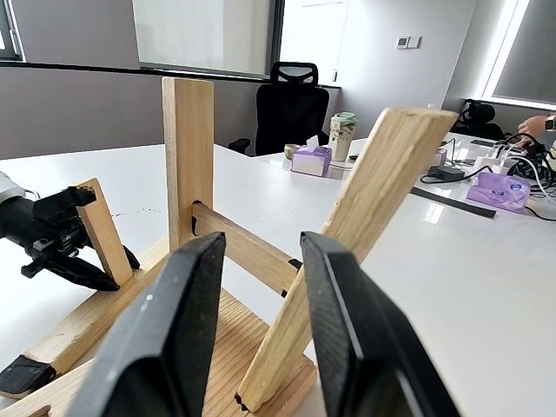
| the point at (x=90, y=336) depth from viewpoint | 0.243 m |
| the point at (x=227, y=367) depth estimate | 0.204 m |
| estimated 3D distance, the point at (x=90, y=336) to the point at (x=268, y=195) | 0.392 m |
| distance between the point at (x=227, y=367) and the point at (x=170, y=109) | 0.194 m |
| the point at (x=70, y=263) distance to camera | 0.262 m |
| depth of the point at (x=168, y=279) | 0.067 m |
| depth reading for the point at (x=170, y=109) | 0.182 m |
